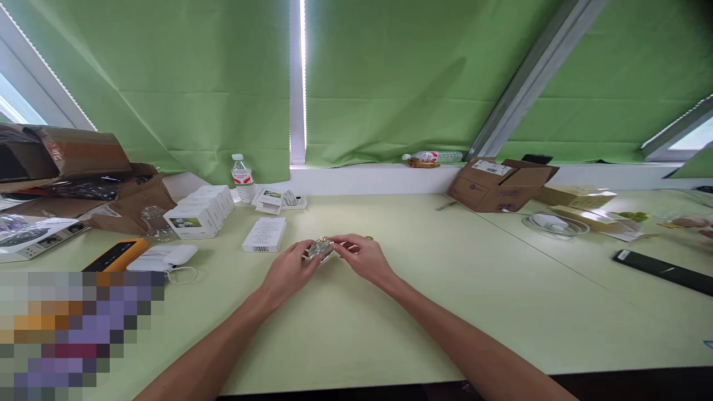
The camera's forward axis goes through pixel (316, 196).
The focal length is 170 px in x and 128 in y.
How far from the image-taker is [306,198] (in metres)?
0.62

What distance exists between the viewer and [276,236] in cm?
42.4

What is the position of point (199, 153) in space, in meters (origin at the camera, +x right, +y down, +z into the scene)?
(-0.359, -0.174, 0.533)

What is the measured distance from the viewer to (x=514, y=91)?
0.54 meters

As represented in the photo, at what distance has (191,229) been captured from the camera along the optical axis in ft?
1.43

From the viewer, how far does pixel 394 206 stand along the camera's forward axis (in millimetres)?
607

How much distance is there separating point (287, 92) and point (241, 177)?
353mm

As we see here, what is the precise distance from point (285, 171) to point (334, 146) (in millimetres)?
219

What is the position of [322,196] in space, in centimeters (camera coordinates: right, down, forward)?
(1.9, 0.0, 61.9)

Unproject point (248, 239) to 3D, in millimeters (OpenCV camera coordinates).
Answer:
(-161, 133, 410)

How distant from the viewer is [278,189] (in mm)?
642

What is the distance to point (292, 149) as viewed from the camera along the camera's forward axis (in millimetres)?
631

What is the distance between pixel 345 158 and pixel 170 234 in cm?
63.2

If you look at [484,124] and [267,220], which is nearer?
[267,220]

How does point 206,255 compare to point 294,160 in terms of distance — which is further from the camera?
point 294,160

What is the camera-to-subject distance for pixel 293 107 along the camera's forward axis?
53.1cm

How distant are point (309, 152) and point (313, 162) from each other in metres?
0.05

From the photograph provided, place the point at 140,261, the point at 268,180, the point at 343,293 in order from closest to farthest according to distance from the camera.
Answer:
the point at 343,293, the point at 140,261, the point at 268,180

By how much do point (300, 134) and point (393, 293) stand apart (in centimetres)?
61.3

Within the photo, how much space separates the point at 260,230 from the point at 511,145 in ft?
3.79

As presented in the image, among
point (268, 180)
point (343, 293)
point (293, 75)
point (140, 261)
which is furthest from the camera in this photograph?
point (268, 180)

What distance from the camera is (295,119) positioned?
0.56 metres
